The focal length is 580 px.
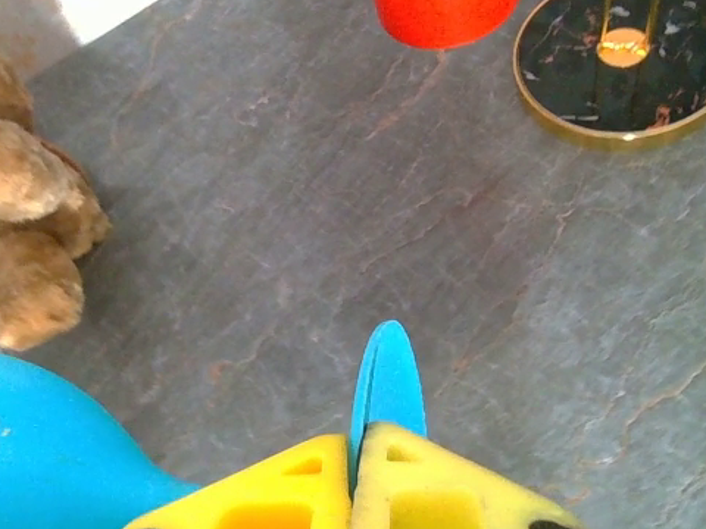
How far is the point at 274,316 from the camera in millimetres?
438

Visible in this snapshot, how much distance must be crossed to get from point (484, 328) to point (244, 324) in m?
0.179

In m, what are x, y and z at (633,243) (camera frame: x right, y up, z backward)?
(0.185, 0.014, -0.380)

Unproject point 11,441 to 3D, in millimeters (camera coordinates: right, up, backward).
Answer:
(-72, -37, -122)

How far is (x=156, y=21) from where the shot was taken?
61.6cm

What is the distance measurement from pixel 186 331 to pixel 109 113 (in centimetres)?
26.6

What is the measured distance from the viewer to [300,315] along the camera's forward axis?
1.419 feet

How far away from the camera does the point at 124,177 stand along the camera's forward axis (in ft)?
1.773

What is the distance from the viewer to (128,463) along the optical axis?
131 millimetres

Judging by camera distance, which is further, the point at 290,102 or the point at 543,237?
the point at 290,102

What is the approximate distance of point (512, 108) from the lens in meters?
0.445

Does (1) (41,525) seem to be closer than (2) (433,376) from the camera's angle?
Yes

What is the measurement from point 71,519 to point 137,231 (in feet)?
1.382

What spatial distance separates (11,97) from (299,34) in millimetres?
255

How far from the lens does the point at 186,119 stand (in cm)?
54.5

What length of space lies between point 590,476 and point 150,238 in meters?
0.383

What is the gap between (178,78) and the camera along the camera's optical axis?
57.0 centimetres

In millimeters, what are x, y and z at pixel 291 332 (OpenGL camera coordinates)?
(-45, -50, -429)

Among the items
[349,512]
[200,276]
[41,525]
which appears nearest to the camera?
[349,512]

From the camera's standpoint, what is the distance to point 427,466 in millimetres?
77

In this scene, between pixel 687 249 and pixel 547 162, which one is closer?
pixel 687 249

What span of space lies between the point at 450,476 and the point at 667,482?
31.5cm

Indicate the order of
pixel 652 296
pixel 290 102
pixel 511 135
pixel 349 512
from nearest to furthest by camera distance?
pixel 349 512, pixel 652 296, pixel 511 135, pixel 290 102
